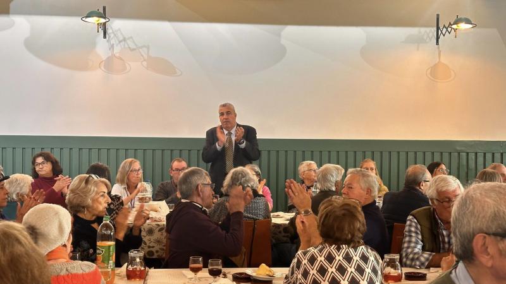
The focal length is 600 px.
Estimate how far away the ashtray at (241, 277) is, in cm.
316.4
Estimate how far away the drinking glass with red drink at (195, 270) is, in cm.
312.7
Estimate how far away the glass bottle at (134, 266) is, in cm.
315.4
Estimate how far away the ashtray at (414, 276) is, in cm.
327.3
